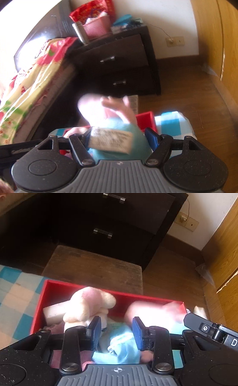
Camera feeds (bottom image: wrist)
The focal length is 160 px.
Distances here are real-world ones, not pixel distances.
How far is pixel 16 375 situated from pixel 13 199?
20.17 inches

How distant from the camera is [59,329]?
0.234 metres

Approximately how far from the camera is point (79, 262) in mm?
426

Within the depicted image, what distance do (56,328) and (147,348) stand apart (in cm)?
17.8

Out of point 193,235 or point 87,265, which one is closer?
point 87,265

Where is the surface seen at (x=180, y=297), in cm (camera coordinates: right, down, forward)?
(35.0, 4.9, 85.4)

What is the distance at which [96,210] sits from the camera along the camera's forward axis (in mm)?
615

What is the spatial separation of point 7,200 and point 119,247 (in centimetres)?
54.7

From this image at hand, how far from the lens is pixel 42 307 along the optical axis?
235mm

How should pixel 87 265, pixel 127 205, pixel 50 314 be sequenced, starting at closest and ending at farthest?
pixel 50 314, pixel 87 265, pixel 127 205

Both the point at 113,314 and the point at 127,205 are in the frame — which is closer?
the point at 113,314

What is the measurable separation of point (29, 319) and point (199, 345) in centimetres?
29.0

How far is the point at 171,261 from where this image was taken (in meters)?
1.056

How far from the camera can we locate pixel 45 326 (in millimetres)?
231

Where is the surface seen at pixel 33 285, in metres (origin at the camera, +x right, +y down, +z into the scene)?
(-0.189, -0.007, 0.315)

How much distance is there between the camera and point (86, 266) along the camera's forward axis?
0.424 meters

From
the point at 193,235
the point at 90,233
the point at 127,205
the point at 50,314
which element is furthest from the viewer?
the point at 193,235

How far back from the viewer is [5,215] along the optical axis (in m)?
0.346

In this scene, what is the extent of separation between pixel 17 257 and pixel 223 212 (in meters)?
1.250

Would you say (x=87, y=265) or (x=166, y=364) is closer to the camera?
(x=166, y=364)

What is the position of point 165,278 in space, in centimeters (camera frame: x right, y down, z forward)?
(27.6, -6.6, 91.5)

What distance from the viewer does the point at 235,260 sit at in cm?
70.7

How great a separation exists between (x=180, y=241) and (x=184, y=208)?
10.03 inches
